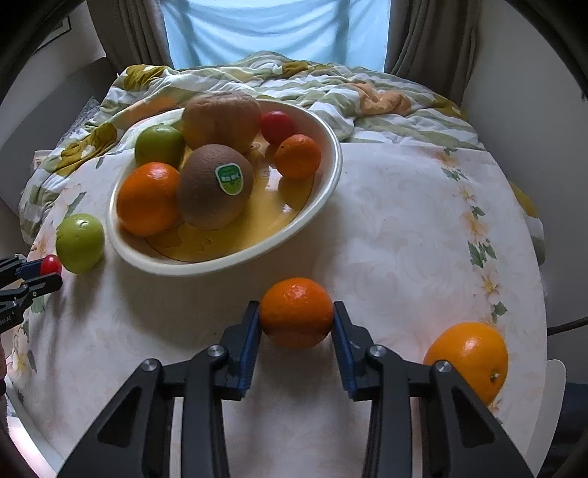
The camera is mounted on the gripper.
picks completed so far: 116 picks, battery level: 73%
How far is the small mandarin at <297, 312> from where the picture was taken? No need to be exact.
4 in

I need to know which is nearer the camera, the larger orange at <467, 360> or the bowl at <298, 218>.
the larger orange

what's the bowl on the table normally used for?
it's normally used for holding or serving food.

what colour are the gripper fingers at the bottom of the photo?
they're black.

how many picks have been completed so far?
116 picks

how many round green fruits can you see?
two

